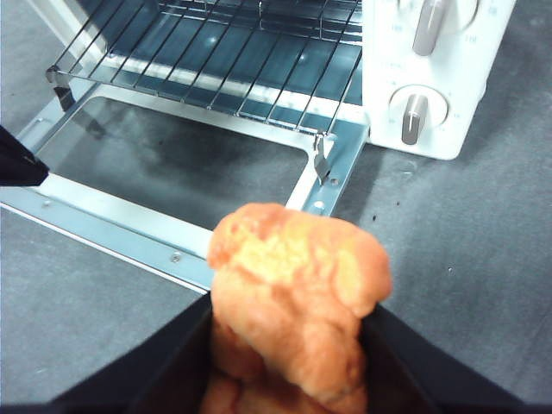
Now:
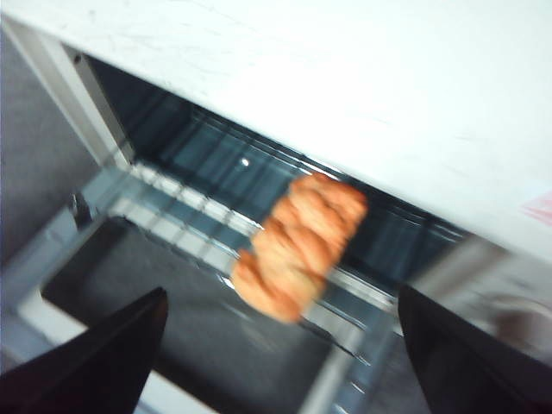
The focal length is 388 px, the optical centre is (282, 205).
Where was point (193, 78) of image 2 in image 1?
out of view
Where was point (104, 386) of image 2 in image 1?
on the gripper
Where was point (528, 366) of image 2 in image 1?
on the gripper
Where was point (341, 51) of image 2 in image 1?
out of view
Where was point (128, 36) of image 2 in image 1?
out of view
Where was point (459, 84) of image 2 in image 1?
out of view
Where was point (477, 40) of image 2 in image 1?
out of view
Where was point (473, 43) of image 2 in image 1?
out of view
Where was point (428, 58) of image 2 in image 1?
out of view
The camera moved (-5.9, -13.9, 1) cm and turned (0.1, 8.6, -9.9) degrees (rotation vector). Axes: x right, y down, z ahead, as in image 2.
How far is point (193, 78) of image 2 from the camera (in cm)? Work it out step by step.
Match in image 1: out of view, so can't triangulate
Depth ≈ 17.8 cm
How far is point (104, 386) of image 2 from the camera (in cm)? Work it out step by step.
Match in image 1: it moves with the camera, so can't triangulate
Depth ≈ 8.7 cm
